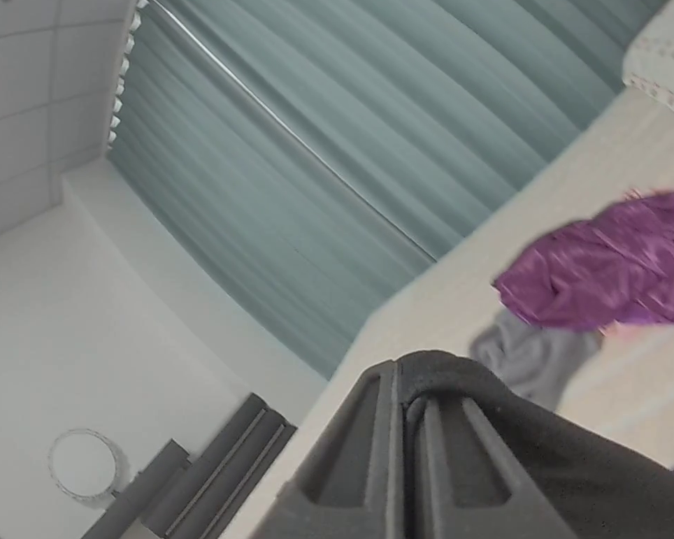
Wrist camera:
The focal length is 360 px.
Straight-line distance, pixel (x=252, y=319) to pixel (x=105, y=28)? I need it in cm. Number only.
241

Tell me the distance from the camera to pixel (x=98, y=269). I need it in cm. Number only.
288

Judging from the image, how far is pixel (x=374, y=138) from pixel (x=98, y=269)? I need it in cm. Number only.
260

Pixel (x=252, y=319) further away than pixel (x=579, y=166)?
yes

